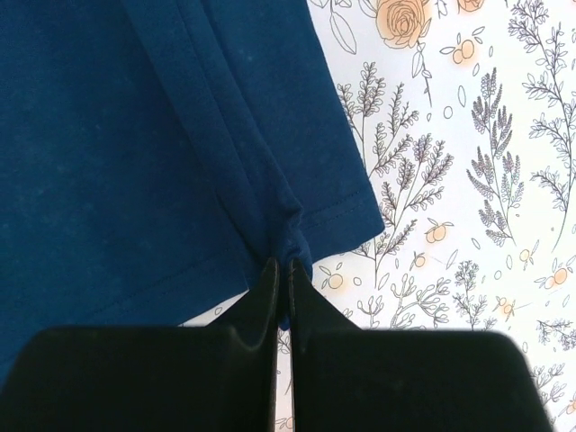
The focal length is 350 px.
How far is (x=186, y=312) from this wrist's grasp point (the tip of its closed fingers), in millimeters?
49

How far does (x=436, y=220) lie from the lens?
0.681 feet

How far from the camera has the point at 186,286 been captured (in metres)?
0.15

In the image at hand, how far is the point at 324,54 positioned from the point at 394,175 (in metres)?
0.07

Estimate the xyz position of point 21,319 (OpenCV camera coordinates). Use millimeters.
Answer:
(-107, 40, 140)

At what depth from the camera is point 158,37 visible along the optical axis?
13.5cm

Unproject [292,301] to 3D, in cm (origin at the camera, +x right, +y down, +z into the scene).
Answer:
(0.1, 2.3, 9.9)

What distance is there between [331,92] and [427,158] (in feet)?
0.23

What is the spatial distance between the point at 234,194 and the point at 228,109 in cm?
3.5

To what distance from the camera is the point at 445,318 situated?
0.23m

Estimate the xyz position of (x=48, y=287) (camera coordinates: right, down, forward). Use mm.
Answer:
(-97, 27, 141)

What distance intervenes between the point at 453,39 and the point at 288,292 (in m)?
0.16

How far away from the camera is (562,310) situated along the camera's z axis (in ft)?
0.85

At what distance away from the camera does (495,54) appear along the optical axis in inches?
7.35

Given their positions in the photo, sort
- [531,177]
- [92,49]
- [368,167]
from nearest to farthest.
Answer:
[92,49] → [368,167] → [531,177]

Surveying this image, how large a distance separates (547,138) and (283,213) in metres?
0.18

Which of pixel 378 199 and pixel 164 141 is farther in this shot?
pixel 378 199

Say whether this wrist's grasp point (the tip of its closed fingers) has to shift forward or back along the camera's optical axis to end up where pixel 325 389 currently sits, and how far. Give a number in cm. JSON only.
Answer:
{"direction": "back", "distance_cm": 11.7}

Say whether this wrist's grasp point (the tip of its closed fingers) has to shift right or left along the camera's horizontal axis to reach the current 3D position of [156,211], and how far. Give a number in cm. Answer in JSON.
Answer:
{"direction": "left", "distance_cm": 5.3}

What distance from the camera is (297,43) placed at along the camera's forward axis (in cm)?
15.3

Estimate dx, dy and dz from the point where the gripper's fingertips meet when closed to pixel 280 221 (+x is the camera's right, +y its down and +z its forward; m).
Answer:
(-0.002, -0.018, 0.003)

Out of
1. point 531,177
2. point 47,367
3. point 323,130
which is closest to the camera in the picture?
point 47,367

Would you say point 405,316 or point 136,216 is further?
point 405,316

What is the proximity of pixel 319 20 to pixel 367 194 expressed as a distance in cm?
8.4

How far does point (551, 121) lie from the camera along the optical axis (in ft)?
0.68

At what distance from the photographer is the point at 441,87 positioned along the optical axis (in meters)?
0.18
